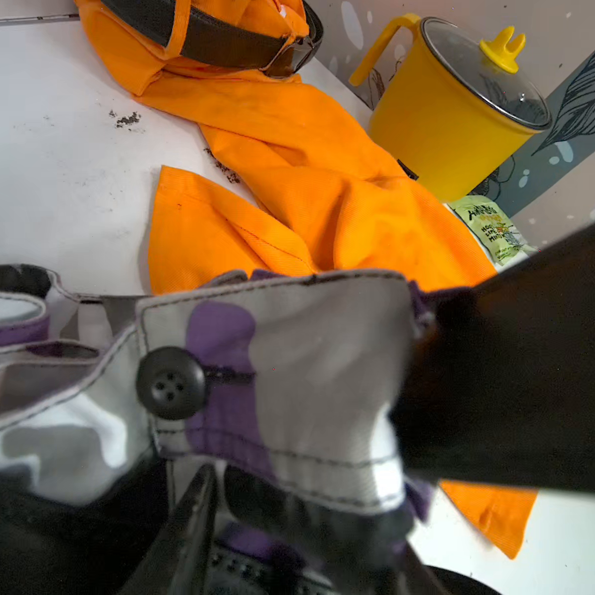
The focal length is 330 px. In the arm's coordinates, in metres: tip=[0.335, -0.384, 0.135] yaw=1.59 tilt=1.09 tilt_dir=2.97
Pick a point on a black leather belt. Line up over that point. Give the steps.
Black leather belt: pixel (217, 44)
Going straight down, the gripper lands at: (202, 505)
Error right in the picture ~ -0.041 m, ignoring height (the point only appears right of the landing spot because of the viewpoint)
Error up in the picture ~ 0.321 m
Picture right, in the arm's axes = (cos(yaw), sin(yaw)) = (cos(1.59), sin(1.59)) = (-0.019, 1.000)
Picture up, in the arm's axes = (-sin(yaw), cos(yaw)) = (-1.000, -0.019)
Move = error right * picture right + error up * picture up = -0.041 * (-0.019, 1.000) + 0.321 * (-1.000, -0.019) = (-0.320, -0.047) m
Target = tip + move = (0.335, -0.384) + (-0.320, -0.047) = (0.015, -0.431) m
Distance to move = sqrt((-0.320)**2 + (-0.047)**2) = 0.323 m
Lined up to begin with (within 0.02 m)? 0.323 >= 0.02, so no
